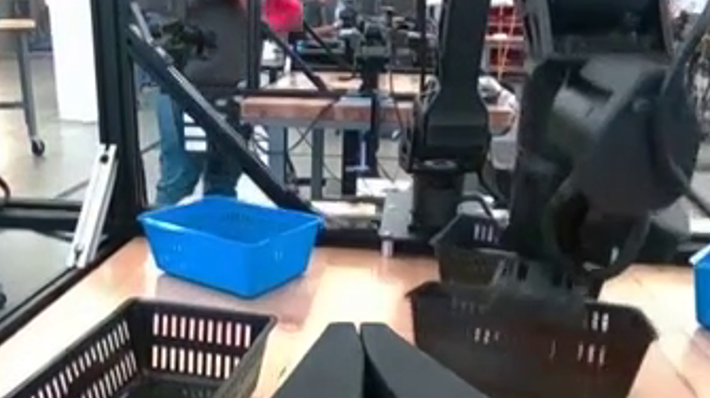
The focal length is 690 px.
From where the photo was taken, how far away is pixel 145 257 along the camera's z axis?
748mm

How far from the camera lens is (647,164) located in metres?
0.36

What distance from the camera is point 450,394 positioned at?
77mm

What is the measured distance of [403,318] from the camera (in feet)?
2.00

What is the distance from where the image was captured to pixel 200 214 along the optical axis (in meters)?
0.73

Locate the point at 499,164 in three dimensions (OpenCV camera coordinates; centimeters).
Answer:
(15.8, -3.8, 77.7)

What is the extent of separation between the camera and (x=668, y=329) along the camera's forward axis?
0.60 m

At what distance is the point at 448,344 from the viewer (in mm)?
465

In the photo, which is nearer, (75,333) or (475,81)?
(75,333)

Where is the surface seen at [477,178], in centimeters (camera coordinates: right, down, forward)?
(13.6, -2.1, 78.5)

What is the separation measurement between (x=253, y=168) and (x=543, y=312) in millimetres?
442

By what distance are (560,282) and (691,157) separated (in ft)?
0.37

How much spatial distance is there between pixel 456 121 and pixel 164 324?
14.98 inches

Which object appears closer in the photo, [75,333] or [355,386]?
[355,386]

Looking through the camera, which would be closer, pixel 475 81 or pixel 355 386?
pixel 355 386

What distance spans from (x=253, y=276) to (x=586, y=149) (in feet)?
1.17

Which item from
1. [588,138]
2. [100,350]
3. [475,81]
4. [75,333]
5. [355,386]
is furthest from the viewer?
[475,81]

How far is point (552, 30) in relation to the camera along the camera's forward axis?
0.41 metres

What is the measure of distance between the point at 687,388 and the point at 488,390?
0.500ft

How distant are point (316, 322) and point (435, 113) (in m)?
0.26

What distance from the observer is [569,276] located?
0.44m

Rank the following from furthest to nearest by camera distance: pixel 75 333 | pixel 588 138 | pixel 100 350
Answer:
pixel 75 333 → pixel 100 350 → pixel 588 138

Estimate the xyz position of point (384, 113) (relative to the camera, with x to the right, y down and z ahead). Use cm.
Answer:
(9.0, -27.0, 221.5)
